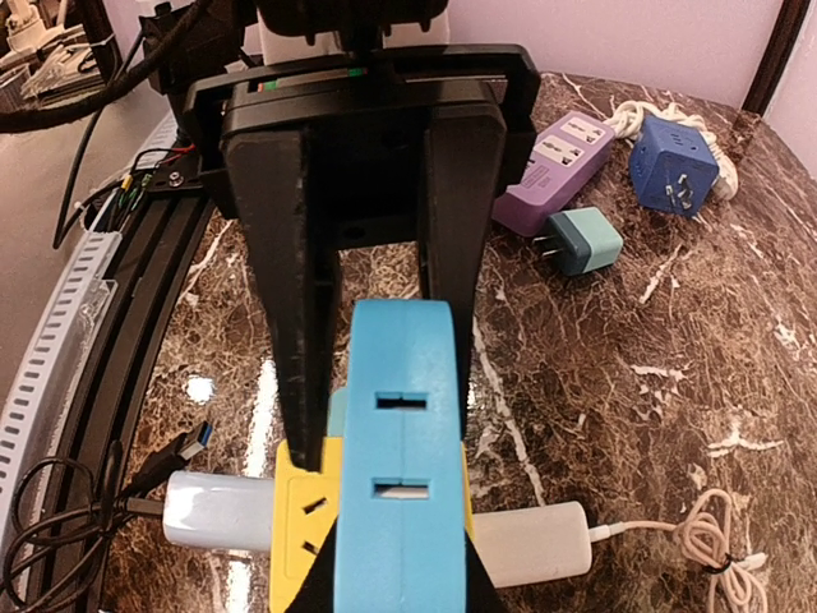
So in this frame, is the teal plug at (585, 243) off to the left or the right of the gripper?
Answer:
right
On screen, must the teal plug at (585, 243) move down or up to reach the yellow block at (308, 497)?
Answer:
down
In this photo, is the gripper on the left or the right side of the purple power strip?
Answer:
left
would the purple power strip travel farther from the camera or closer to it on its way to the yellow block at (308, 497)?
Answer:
closer
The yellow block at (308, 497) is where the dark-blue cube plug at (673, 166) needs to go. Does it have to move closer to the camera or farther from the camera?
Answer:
closer
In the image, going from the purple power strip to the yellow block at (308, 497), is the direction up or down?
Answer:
down
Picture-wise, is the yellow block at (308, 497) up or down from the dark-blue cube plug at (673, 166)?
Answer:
down
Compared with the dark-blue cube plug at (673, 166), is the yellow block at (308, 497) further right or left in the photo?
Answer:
left
